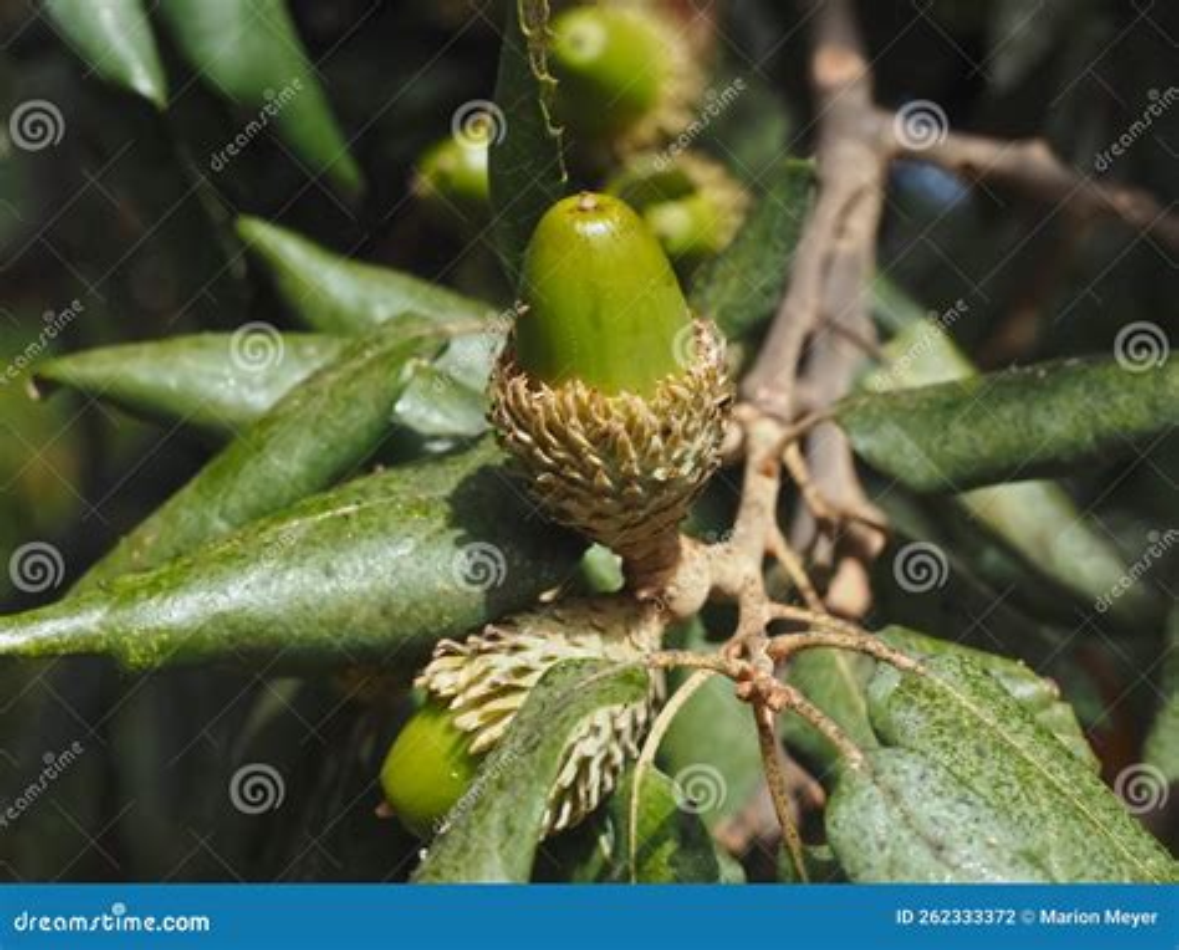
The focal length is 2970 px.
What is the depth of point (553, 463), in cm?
26.4
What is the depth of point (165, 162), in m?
0.339
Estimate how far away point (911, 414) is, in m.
0.302
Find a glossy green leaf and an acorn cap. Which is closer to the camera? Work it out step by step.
Glossy green leaf: pixel (279, 453), depth ~ 29.0 cm
Acorn cap: pixel (620, 448), depth ~ 26.2 cm
Compare the depths: 26.2 < 29.0
Answer: acorn cap
